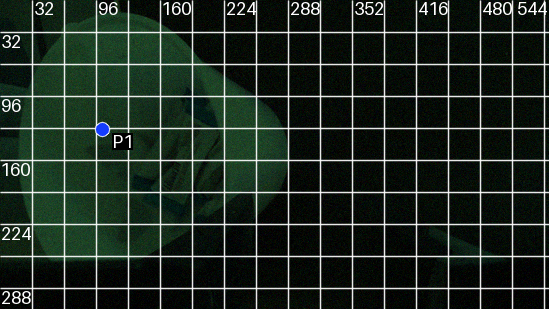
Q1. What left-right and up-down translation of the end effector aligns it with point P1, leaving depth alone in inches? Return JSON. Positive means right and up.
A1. {"right_in": -5.1, "up_in": 0.3}

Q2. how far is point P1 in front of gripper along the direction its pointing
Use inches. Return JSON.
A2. {"estimate_in": 3.2}

